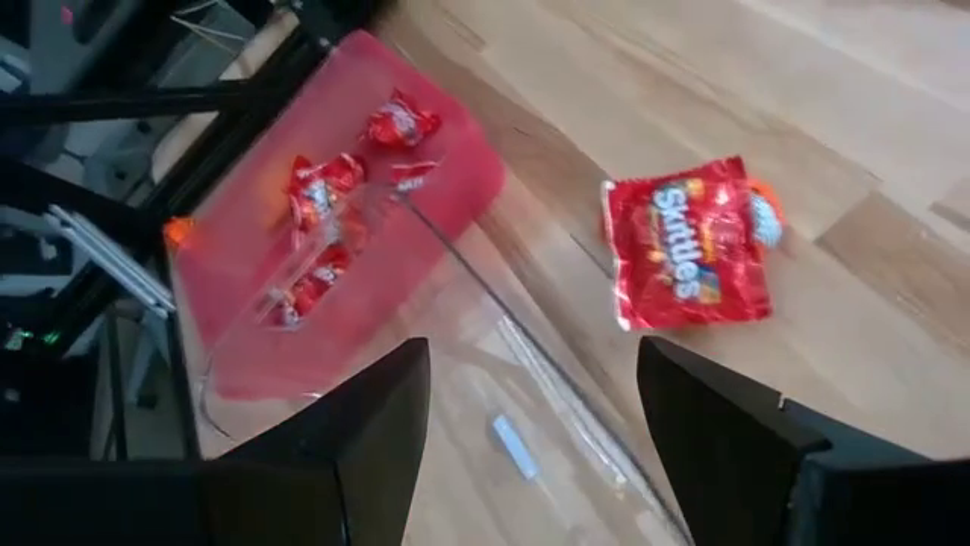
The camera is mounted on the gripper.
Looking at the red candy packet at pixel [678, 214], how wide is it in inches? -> 2.6
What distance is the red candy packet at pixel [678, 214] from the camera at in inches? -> 9.9
